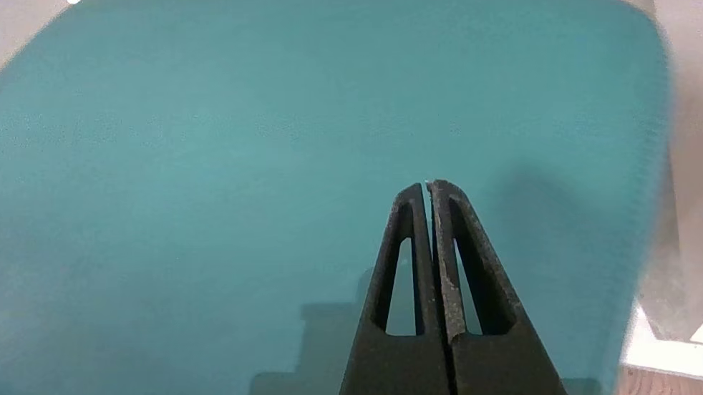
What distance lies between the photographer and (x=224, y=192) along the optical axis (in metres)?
0.233

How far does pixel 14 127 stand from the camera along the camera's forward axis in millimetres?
298

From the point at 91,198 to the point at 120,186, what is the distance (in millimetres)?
16

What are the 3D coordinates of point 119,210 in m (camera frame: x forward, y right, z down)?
(0.243, -0.116, 0.007)

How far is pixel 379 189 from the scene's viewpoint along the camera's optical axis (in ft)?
0.693

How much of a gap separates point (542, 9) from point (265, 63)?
15.8 centimetres

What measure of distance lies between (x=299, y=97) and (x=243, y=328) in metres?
0.127

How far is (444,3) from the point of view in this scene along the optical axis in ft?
0.879

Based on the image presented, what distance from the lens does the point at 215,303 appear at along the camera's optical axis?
0.650ft

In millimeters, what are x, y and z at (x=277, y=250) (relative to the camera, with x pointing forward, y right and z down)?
(206, -32, 23)

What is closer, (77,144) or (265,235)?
(265,235)

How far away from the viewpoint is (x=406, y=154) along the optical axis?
0.218 metres

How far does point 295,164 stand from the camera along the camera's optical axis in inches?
9.13

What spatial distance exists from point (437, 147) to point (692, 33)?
0.848 meters

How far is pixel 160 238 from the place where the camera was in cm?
22.6

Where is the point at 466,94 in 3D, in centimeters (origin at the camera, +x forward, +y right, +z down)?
(23.0, 5.8, -5.1)

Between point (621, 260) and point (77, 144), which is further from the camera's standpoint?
point (77, 144)

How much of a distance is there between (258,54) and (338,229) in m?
0.134

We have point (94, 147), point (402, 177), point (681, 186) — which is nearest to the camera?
point (402, 177)

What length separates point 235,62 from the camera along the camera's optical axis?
28.3cm

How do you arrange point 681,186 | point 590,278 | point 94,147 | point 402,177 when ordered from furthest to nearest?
point 681,186
point 94,147
point 402,177
point 590,278

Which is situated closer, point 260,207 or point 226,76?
point 260,207

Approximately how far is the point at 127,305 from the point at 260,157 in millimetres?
91
